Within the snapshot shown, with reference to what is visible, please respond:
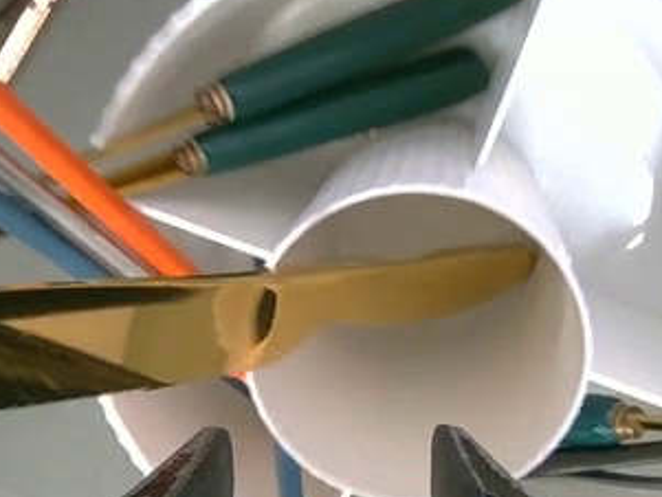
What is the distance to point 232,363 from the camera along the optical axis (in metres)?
0.142

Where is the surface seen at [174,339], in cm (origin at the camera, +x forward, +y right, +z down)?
(13.2, -2.4, 1.4)

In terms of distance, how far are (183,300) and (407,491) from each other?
0.206 ft

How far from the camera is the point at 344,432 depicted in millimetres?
171

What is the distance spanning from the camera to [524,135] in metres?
0.254

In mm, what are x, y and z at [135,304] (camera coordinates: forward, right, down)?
(126, -28, 8)

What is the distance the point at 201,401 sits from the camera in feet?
0.695

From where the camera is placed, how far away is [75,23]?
26.9cm

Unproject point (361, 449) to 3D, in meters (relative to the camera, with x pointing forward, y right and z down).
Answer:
(0.169, 0.006, 0.040)

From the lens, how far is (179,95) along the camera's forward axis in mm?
197

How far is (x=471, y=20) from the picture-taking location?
0.646 feet

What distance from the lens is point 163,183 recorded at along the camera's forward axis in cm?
18.8

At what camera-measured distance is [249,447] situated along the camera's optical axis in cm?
21.3

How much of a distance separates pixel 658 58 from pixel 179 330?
0.168m
